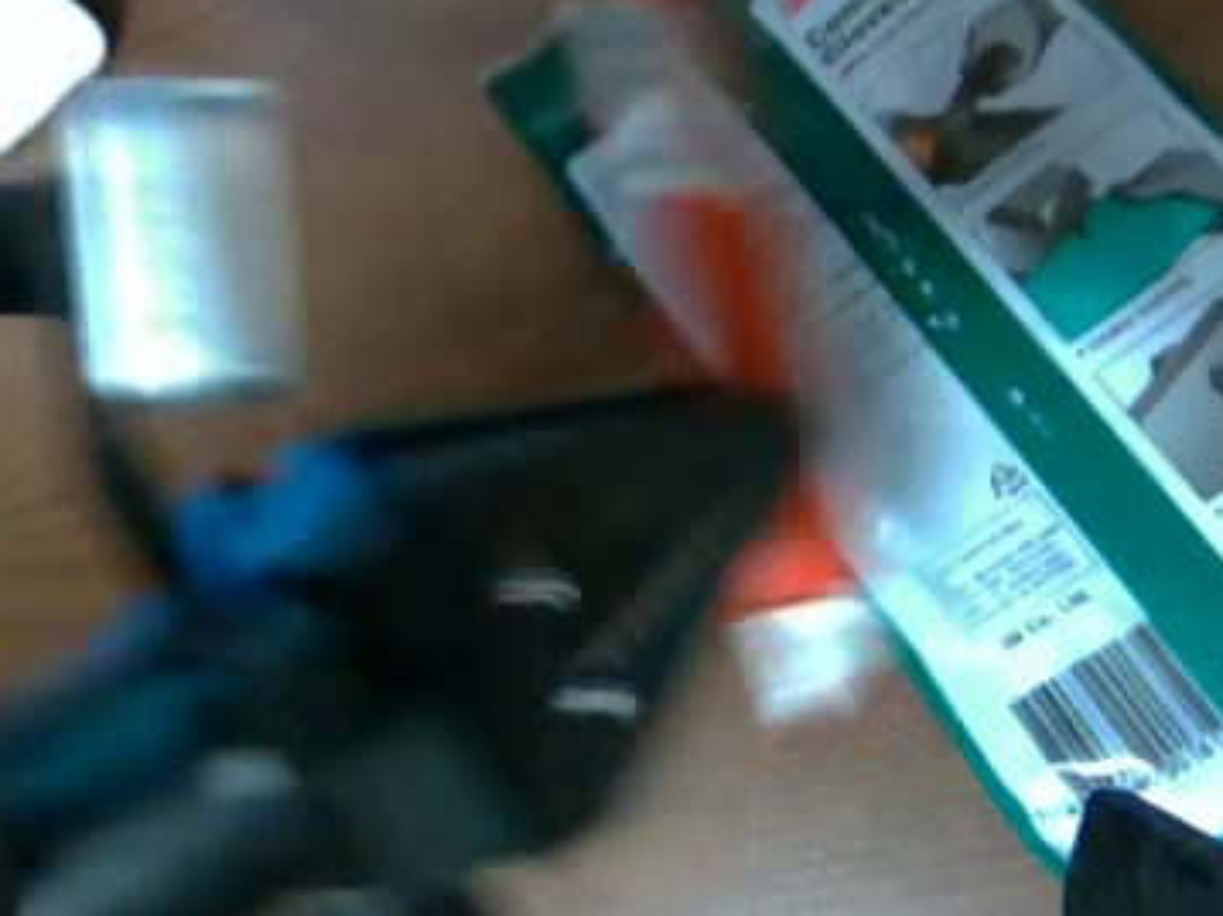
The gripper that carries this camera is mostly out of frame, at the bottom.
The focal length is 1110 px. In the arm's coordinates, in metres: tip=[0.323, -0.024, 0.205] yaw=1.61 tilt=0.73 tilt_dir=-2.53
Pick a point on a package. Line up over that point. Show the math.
Package: at (1111, 329)
Spot straight below the gripper: (881, 754)
Offset right in the picture ≈ 0.060 m
Offset up in the picture ≈ 0.103 m
Picture right, in the arm's axes = (cos(yaw), sin(yaw)) = (cos(1.61), sin(1.61)) = (-0.039, 0.999)
Picture up, in the arm's axes = (-sin(yaw), cos(yaw)) = (-0.999, -0.039)
Move = offset right · picture right + offset up · picture up = 0.060 · (-0.039, 0.999) + 0.103 · (-0.999, -0.039) = (-0.105, 0.056) m
New position = tip + move = (0.323, -0.024) + (-0.105, 0.056) = (0.218, 0.032) m
Length of the move = √((-0.105)² + 0.056²) = 0.119 m
Lined up before the move (within 0.02 m)? 0.119 ≥ 0.02, so no
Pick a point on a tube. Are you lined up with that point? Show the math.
Tube: at (681, 210)
Spot straight below the gripper: (881, 754)
Offset right in the picture ≈ -0.047 m
Offset up in the picture ≈ 0.153 m
Picture right, in the arm's axes = (cos(yaw), sin(yaw)) = (cos(1.61), sin(1.61)) = (-0.039, 0.999)
Picture up, in the arm's axes = (-sin(yaw), cos(yaw)) = (-0.999, -0.039)
Move = offset right · picture right + offset up · picture up = -0.047 · (-0.039, 0.999) + 0.153 · (-0.999, -0.039) = (-0.151, -0.053) m
New position = tip + move = (0.323, -0.024) + (-0.151, -0.053) = (0.172, -0.077) m
Length of the move = √((-0.151)² + (-0.053)²) = 0.160 m
Lined up (within 0.02 m)? 0.160 ≥ 0.02, so no
